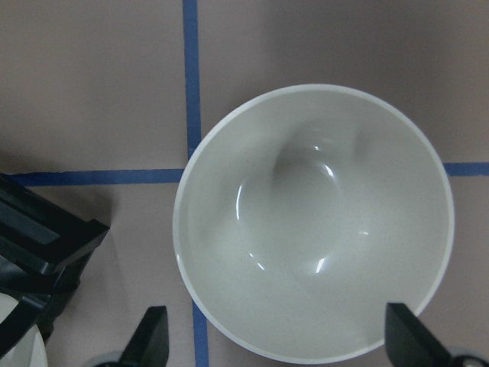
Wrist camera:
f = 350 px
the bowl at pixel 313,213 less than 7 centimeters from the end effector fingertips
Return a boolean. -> False
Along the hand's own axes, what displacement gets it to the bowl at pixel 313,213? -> Right by 3.5 centimeters / up by 2.6 centimeters / forward by 9.9 centimeters
